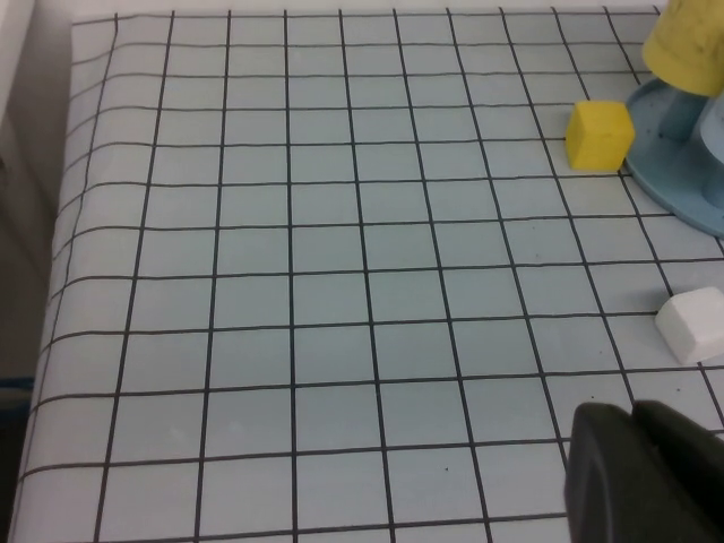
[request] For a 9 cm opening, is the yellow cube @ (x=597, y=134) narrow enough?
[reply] Yes.
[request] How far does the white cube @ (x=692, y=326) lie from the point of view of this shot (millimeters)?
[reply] 435
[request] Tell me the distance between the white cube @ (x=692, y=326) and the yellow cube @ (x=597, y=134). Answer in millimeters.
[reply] 172
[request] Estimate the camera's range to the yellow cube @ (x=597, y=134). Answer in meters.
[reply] 0.530
